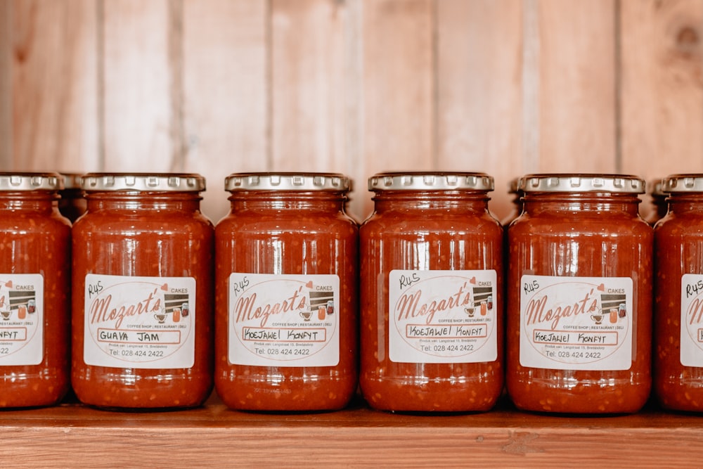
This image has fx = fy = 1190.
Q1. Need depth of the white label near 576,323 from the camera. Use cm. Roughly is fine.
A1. 60 cm, roughly.

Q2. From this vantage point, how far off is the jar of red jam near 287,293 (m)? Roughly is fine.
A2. That's 0.61 m.

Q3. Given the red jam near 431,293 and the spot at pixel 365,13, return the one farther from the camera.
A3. The spot at pixel 365,13 is deeper.

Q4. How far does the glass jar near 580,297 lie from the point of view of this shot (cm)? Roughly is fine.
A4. Close to 60 cm.

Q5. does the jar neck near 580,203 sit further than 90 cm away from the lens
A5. No.

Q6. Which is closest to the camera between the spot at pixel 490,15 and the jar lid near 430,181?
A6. The jar lid near 430,181, I think.

